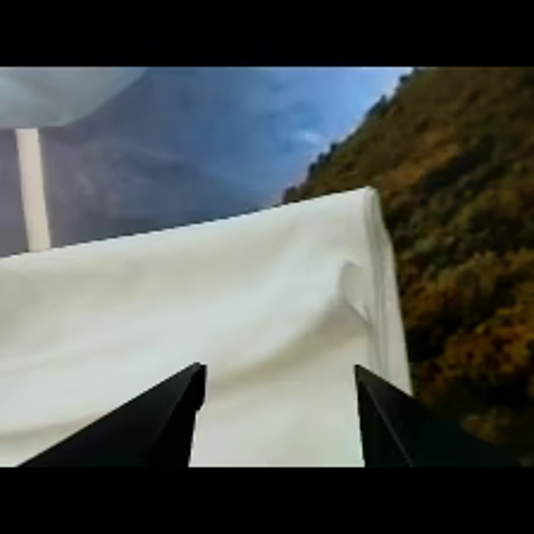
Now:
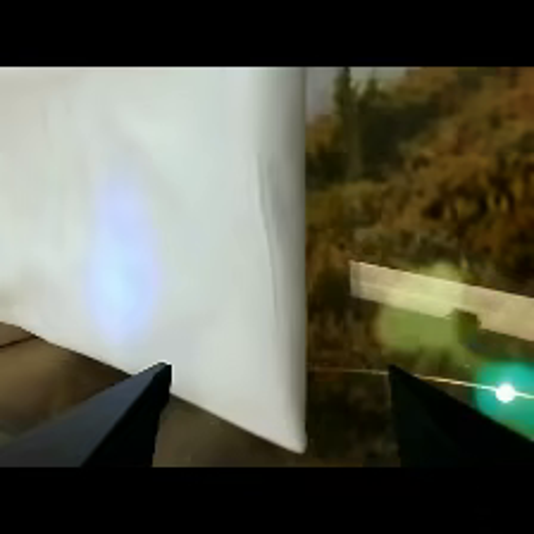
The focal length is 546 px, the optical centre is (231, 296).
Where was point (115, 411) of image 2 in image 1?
on the gripper
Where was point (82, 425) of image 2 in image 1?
on the gripper
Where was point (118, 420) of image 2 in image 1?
on the gripper
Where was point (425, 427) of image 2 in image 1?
on the gripper
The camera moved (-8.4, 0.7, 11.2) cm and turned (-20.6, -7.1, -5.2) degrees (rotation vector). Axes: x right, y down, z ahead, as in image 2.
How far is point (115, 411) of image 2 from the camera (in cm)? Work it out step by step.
In image 1: it moves with the camera, so can't triangulate
Depth by eye ≈ 12.9 cm
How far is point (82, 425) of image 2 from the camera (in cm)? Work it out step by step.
In image 1: it moves with the camera, so can't triangulate
Depth by eye ≈ 12.0 cm
